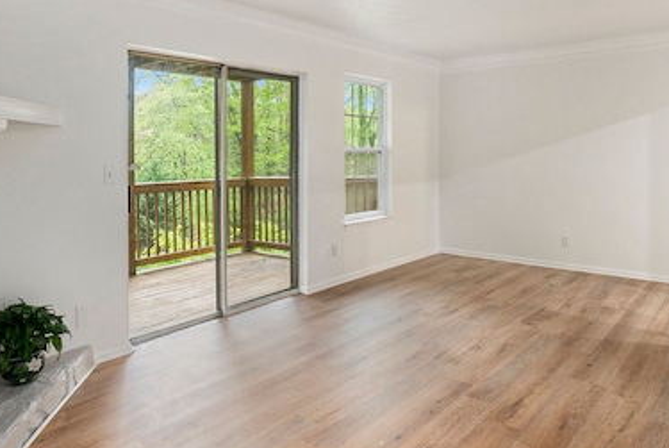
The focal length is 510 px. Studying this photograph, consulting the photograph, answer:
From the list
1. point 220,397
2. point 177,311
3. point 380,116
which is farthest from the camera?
point 380,116

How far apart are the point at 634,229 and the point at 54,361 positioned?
16.9ft

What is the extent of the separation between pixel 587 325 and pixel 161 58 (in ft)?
11.7

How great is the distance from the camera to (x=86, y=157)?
291cm

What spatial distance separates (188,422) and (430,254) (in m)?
4.37

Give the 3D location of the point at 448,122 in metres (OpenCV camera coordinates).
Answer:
(1.36, -1.26, 6.30)

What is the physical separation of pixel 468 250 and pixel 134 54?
4.53 meters

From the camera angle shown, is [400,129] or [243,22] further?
[400,129]

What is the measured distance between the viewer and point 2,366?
7.80ft

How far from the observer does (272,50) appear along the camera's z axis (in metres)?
4.02

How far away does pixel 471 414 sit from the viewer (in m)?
2.66

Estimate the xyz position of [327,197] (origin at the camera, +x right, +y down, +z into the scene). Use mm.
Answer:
(-85, -266, 4782)

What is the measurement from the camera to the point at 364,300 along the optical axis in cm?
448

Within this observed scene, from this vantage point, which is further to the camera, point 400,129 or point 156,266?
point 400,129

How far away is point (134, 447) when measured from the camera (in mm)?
2272

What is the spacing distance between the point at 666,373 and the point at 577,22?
283cm

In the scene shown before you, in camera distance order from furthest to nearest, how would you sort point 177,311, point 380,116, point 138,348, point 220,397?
1. point 380,116
2. point 177,311
3. point 138,348
4. point 220,397

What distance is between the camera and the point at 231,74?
3.84 metres

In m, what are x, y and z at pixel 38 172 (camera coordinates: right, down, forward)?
(-1.65, -0.29, 2.70)

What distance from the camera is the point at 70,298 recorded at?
2.94 meters

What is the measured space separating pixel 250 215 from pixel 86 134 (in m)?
1.72

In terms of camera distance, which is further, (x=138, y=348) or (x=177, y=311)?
(x=177, y=311)

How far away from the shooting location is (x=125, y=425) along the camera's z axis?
2.44 metres
